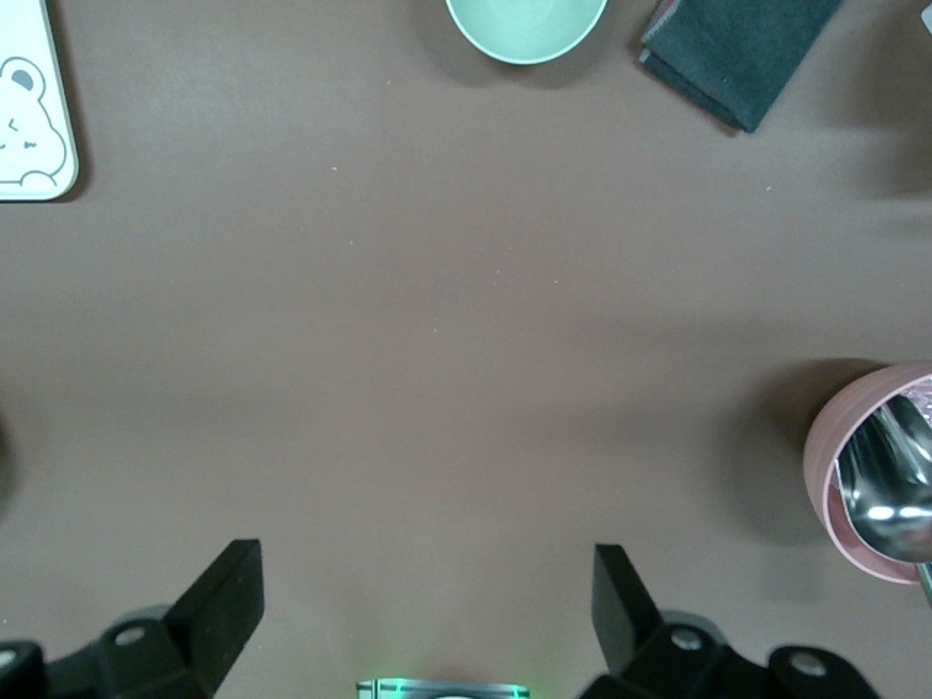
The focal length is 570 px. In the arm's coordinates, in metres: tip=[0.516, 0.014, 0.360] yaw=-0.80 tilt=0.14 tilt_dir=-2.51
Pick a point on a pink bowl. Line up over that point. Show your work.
Pink bowl: pixel (862, 396)
Where the gripper would land: (461, 316)
Error right in the picture ≈ 0.327 m
Error up in the picture ≈ -0.055 m
Picture right, in the arm's axes = (cos(yaw), sin(yaw)) = (cos(-0.80), sin(-0.80)) = (0.697, -0.717)
Picture up, in the arm's axes = (-sin(yaw), cos(yaw)) = (0.717, 0.697)
Move = error right × picture right + error up × picture up = 0.327 × (0.697, -0.717) + (-0.055) × (0.717, 0.697) = (0.188, -0.273) m
Goal = tip + move = (0.516, 0.014) + (0.188, -0.273) = (0.704, -0.259) m
Distance to move = √(0.188² + (-0.273)²) = 0.331 m
Lined up already (within 0.02 m)? 0.331 ≥ 0.02, so no
